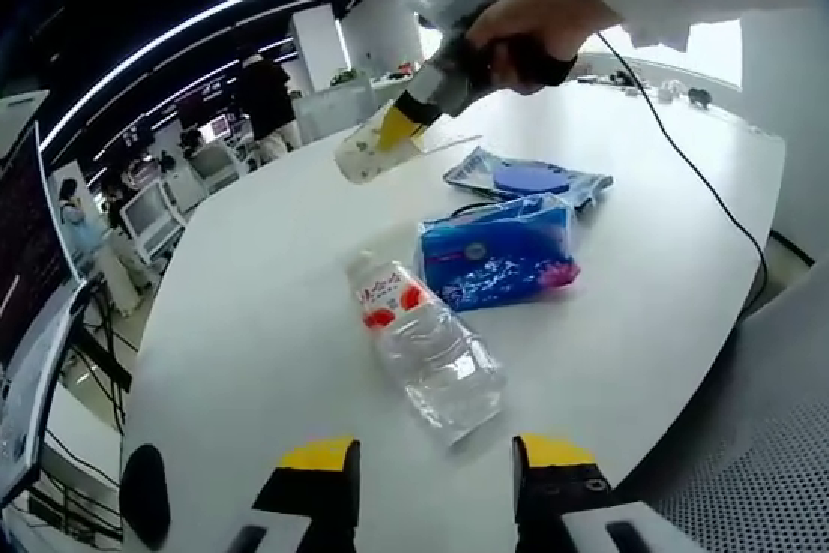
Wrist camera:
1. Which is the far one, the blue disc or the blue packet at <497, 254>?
The blue disc.
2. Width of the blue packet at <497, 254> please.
Around 0.130 m.
